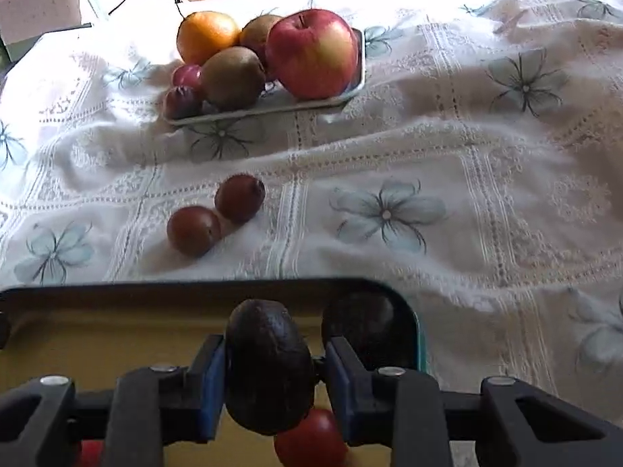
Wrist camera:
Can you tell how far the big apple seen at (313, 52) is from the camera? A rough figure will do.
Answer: 37 cm
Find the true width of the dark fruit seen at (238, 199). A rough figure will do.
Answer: 3 cm
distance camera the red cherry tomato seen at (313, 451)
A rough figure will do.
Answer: 21 cm
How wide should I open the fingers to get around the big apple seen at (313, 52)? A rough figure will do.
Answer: 7 cm
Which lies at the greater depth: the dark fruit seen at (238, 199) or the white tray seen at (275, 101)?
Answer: The white tray
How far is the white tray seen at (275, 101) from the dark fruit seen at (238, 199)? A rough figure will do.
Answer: 12 cm
